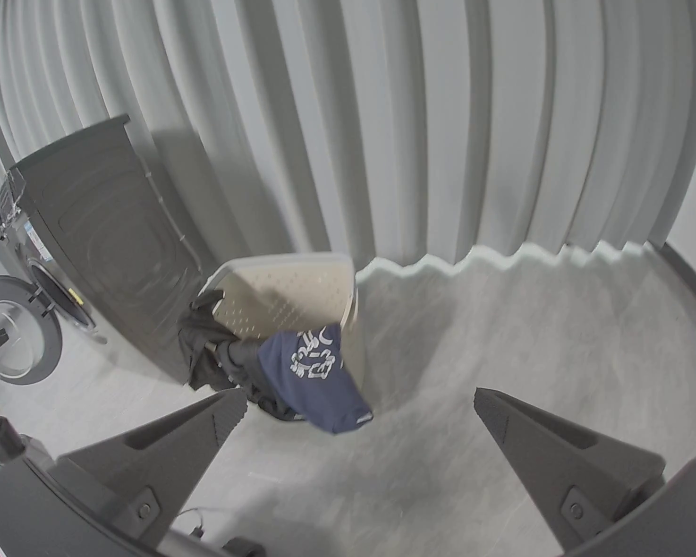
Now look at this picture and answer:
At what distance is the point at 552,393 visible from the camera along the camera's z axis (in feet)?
1.70

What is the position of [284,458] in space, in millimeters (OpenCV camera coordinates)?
(-168, 475, 555)

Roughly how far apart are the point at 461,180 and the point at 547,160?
343 millimetres

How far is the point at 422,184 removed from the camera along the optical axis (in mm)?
772

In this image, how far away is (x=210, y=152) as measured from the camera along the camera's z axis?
0.70m

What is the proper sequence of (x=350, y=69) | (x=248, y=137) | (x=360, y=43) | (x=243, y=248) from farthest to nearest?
(x=243, y=248), (x=248, y=137), (x=350, y=69), (x=360, y=43)

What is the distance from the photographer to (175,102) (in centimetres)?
63.3

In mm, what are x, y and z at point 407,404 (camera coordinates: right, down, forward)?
(158, 340, 611)

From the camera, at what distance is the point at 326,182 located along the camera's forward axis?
78.3 cm

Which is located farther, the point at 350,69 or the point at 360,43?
the point at 350,69

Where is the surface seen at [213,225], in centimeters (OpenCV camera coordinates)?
(-55.5, -21.4, 93.0)

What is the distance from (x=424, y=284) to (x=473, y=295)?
7.47 inches

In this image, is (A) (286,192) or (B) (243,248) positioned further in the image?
(B) (243,248)

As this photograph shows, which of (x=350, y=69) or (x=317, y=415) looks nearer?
(x=317, y=415)

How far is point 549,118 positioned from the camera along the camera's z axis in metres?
0.53

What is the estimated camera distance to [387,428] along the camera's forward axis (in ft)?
1.88

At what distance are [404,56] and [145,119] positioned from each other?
869 millimetres

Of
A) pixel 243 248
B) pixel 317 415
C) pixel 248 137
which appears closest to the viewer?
pixel 317 415

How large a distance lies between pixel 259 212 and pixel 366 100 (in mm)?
558

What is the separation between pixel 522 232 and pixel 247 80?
3.496 feet

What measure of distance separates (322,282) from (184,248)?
22.12 inches

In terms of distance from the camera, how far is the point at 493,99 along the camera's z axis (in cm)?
56.7

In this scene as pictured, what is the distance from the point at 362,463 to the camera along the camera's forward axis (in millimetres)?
522
